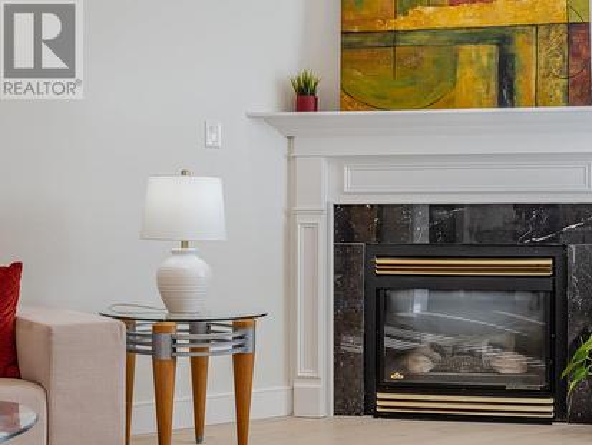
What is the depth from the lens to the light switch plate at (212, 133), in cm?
435.5
